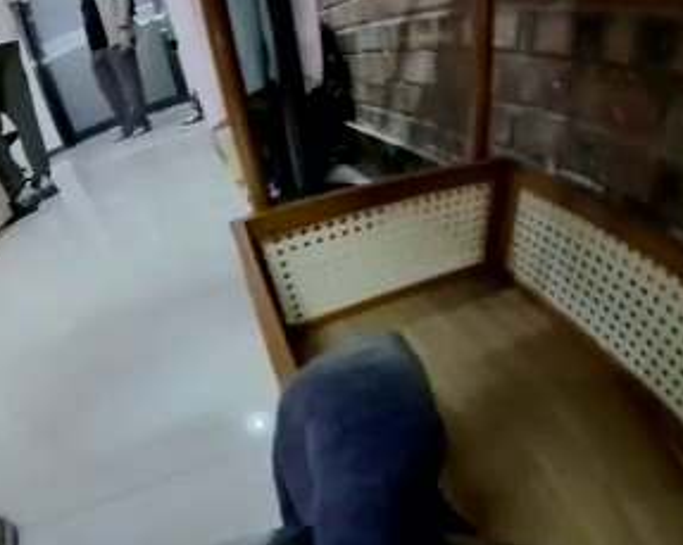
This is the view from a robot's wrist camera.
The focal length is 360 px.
**Question:** Estimate the true distance between the spot at pixel column 108, row 410 and the spot at pixel column 584, row 301. Answer in cm.
**Answer:** 59.2 centimeters.

**Question:** Which is nearest the camera out of the spot at pixel column 584, row 301 and the spot at pixel column 143, row 220?
**Answer:** The spot at pixel column 584, row 301.

**Question:** How far is the spot at pixel column 108, row 410 from me, looking through this camera, in cm?
**Answer:** 41.3 centimeters.

**Question:** How far away from the viewer does the spot at pixel column 246, row 222 sit, in cm?
**Answer:** 32.6 centimeters.

**Question:** Please estimate how far the spot at pixel column 667, row 241 lies from the spot at pixel column 143, row 220. Answer in cm.
**Answer:** 114.9 centimeters.

**Question:** Is it the spot at pixel column 667, row 241 or the spot at pixel column 341, row 39 that's farther from the camera?
**Answer:** The spot at pixel column 341, row 39.

**Question:** Depth estimate for the spot at pixel column 293, row 179, please. Answer in cm.
**Answer:** 84.4 centimeters.

**Question:** Roughly how far is the spot at pixel column 293, row 179 from the spot at pixel column 246, row 222 in the actual scene, in cm?
**Answer:** 54.6 centimeters.

